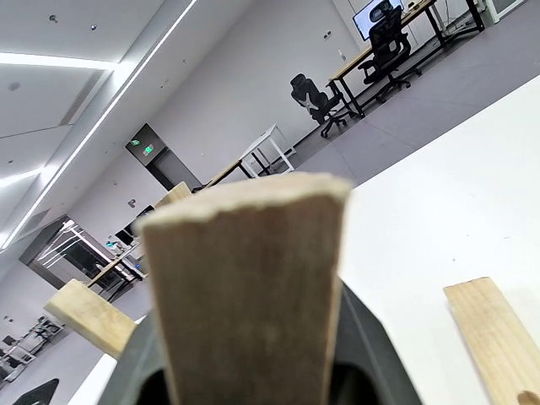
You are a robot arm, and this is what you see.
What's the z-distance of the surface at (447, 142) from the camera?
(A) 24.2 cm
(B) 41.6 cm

B

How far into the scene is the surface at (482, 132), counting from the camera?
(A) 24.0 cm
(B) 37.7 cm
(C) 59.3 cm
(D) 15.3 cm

B

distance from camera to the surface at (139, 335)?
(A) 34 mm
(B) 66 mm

B

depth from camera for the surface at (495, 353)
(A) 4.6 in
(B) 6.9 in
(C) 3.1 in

B

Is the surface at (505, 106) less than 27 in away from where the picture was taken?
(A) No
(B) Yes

B

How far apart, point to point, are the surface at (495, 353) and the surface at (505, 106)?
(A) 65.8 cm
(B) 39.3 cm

B

